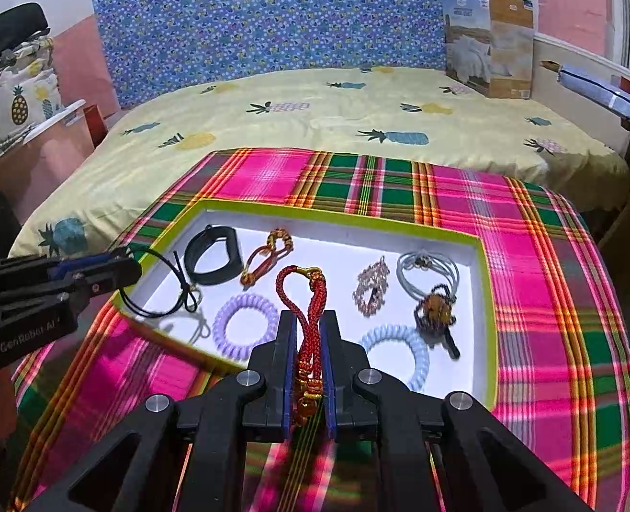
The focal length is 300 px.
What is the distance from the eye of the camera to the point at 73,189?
1.822ft

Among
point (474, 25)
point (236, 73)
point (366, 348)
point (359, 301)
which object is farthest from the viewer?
point (236, 73)

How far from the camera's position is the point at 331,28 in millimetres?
1067

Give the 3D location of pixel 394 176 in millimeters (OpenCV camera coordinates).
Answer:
(101, -100, 357)

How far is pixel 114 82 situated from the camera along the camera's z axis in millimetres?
1025

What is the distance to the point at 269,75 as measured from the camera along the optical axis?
1144mm

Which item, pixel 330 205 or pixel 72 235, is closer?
pixel 330 205

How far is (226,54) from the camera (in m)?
1.085

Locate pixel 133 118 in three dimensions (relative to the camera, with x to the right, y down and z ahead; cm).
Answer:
(-76.2, -57.7, 96.8)

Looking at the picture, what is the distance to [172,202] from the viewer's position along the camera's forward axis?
0.348 metres

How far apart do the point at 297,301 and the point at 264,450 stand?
0.384 feet

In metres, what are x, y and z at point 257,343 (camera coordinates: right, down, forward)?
(-0.040, 0.061, 0.197)

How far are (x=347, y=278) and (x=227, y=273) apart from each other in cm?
10.1

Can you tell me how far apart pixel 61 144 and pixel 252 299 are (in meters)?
1.040

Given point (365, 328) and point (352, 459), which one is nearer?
point (352, 459)

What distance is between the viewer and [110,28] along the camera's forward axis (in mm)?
821

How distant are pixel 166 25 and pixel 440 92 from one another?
125.9cm

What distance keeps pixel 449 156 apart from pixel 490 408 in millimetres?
551

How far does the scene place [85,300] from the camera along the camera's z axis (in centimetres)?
12.0

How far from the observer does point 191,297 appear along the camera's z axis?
0.234m

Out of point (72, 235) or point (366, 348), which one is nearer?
point (366, 348)

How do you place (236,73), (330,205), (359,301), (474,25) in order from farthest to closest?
(236,73) → (474,25) → (330,205) → (359,301)

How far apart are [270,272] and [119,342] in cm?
14.8
